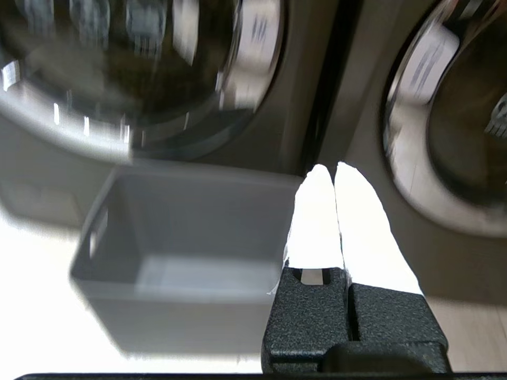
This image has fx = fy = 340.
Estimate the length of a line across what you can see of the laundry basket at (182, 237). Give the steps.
Physical size ≈ 36.5 cm
Endpoints: (161, 354), (196, 166)
Size in pixels = √((196 - 161)² + (354 - 166)²) = 191 px
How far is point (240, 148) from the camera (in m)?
0.64
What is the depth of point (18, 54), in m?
0.53
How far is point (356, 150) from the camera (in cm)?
61.3
